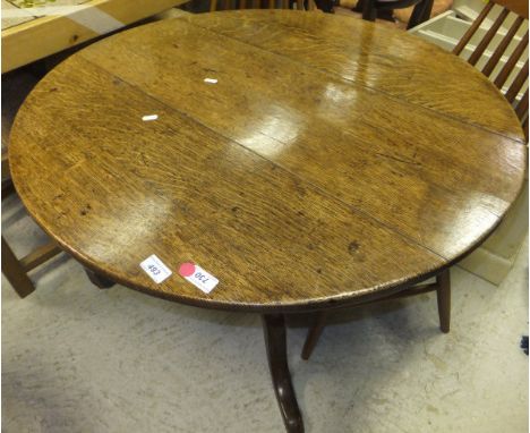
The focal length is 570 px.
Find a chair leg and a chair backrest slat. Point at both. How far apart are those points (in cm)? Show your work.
Chair leg: pixel (444, 299), depth ~ 125.8 cm
Chair backrest slat: pixel (502, 47), depth ~ 117.9 cm
Difference in the image plane ~ 54.0 cm
Depth difference = 125.8 - 117.9 = 7.9 cm
Total distance = sqrt(difference in the image plane**2 + depth difference**2) = sqrt(54.0**2 + 7.9**2) = 54.6 cm
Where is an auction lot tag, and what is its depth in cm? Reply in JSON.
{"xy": [198, 277], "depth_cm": 75.5}
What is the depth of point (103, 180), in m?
0.87
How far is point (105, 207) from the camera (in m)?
0.83
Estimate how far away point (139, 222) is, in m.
0.81
